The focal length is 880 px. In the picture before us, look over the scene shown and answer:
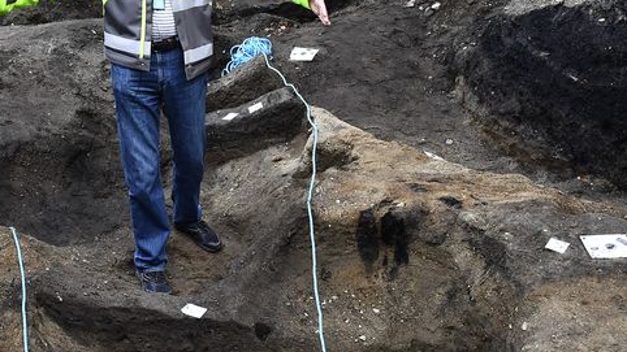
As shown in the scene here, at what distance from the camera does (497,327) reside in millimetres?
3646

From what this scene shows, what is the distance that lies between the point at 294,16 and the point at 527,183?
11.7ft

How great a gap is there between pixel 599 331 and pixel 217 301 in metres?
1.57

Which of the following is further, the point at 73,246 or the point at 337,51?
the point at 337,51

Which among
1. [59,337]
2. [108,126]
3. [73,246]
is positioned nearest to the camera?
[59,337]

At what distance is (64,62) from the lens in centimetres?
598

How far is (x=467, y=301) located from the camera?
3.83m

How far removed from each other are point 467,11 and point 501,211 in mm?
2826

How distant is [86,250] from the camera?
4.46 meters

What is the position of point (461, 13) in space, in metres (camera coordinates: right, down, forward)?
(1.08, -1.20, 6.52)

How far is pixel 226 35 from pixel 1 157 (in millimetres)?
2239

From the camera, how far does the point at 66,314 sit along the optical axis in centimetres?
371

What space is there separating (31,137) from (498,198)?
2.85 m

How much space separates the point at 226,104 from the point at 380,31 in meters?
1.45

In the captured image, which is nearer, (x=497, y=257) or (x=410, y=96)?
(x=497, y=257)

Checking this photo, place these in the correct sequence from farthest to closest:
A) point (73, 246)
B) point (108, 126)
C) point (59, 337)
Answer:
point (108, 126)
point (73, 246)
point (59, 337)

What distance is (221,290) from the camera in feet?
13.0

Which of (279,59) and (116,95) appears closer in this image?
(116,95)

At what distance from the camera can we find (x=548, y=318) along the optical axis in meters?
3.42

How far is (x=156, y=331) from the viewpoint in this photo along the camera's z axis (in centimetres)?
379

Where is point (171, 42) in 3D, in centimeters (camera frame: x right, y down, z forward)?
(-58, -55, 352)

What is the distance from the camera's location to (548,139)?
5.10 meters

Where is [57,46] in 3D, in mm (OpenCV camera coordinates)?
(-1816, -924, 6093)
